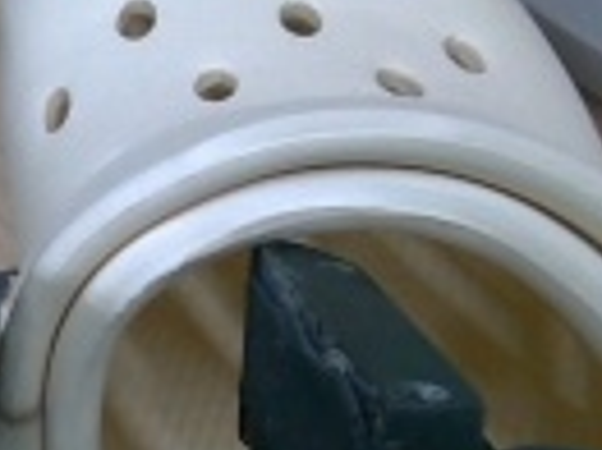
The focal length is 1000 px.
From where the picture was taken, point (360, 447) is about 0.077 metres away.
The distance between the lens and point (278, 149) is 0.099 metres.
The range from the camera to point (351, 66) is 0.141 metres.
